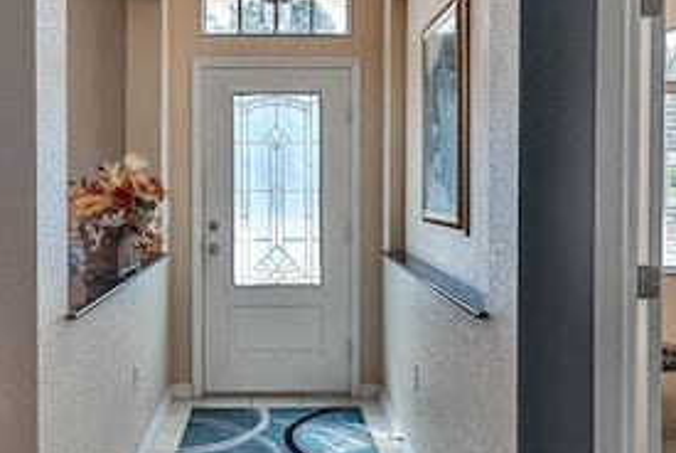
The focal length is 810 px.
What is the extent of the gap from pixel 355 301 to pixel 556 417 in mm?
3099

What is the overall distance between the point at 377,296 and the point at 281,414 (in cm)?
101

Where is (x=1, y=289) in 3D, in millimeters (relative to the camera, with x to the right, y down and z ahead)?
(-951, 176, 2205)

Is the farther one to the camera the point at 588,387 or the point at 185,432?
the point at 185,432

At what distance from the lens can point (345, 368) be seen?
5438mm

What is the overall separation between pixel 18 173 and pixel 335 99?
10.8 ft

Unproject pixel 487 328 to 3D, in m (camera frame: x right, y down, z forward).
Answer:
(0.49, 0.33, 2.73)

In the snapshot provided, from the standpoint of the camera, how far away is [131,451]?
3.84 meters

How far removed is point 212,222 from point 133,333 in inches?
59.4

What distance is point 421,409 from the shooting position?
394 cm

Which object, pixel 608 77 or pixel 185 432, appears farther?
pixel 185 432

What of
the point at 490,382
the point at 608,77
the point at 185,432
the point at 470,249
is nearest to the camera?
the point at 608,77

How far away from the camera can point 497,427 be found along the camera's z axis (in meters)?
2.60

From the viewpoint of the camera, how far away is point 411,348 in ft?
13.9

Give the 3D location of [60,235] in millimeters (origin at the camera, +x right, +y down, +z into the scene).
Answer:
(-889, 26, 2505)

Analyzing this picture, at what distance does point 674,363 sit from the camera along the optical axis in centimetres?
327

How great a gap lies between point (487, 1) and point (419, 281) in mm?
1459

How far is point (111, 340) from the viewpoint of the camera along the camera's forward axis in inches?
132

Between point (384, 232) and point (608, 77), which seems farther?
point (384, 232)

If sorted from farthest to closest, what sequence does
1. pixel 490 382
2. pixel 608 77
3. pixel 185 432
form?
pixel 185 432
pixel 490 382
pixel 608 77

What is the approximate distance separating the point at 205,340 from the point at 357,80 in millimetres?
1996

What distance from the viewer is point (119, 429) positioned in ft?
11.6

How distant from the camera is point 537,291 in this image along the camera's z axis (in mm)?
2353
